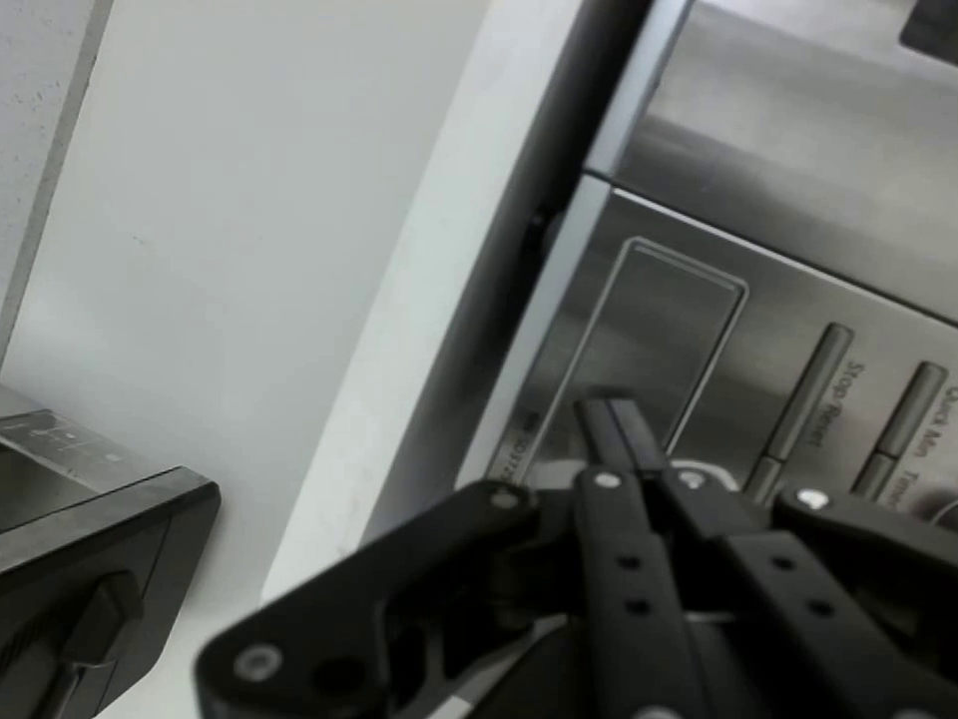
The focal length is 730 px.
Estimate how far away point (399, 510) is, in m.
0.201
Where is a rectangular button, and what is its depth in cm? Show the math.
Pixel: (823, 362)
Opposite edges: (773, 457), (844, 326)
Size in pixels = √((844 - 773)² + (457 - 326)²) = 149 px
True size ≈ 3.4 cm
Depth = focal length × true size / size in pixels = 730 × 3.4 / 149 = 16.7 cm
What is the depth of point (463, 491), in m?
0.121
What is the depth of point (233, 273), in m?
0.568
